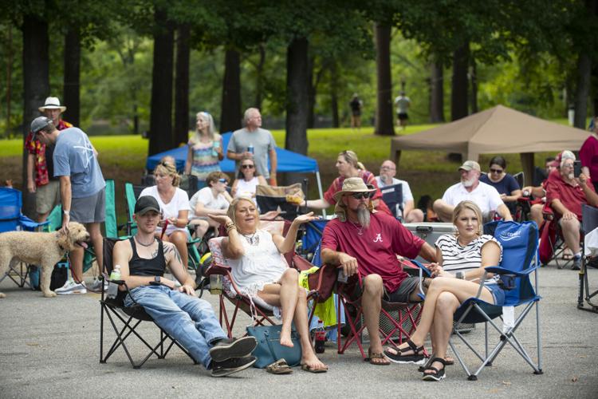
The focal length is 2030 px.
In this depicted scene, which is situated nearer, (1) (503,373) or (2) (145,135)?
(1) (503,373)

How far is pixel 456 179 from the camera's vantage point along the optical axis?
4506 cm

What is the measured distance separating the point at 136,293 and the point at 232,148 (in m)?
13.0

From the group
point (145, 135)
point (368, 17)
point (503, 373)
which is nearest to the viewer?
point (503, 373)

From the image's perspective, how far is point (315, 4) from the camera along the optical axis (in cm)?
3531

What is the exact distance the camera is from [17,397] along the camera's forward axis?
11.5 m

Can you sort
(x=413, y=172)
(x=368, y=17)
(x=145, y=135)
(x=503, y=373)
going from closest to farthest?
(x=503, y=373) < (x=368, y=17) < (x=413, y=172) < (x=145, y=135)

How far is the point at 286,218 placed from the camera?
2295 cm

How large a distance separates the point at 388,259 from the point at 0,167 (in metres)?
34.4

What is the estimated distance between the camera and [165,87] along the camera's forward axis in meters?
44.5

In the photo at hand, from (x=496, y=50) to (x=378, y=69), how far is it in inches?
892

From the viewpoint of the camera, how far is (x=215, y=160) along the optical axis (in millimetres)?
26172

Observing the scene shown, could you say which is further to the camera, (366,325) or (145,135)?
(145,135)

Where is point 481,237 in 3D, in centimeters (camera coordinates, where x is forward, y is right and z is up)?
(1405, 126, -26)

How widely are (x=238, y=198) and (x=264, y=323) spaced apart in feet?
7.74

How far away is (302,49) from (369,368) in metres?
24.6

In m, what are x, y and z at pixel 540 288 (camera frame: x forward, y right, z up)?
(20.19, 2.39, -0.88)

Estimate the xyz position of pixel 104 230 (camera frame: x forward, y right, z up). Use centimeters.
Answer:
(3291, -315, -50)

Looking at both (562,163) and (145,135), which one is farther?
(145,135)

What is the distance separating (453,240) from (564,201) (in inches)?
374

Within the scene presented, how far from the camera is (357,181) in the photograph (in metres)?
14.3

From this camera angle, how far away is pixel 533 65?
47.1 m

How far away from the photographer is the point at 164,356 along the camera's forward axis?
13.8 metres
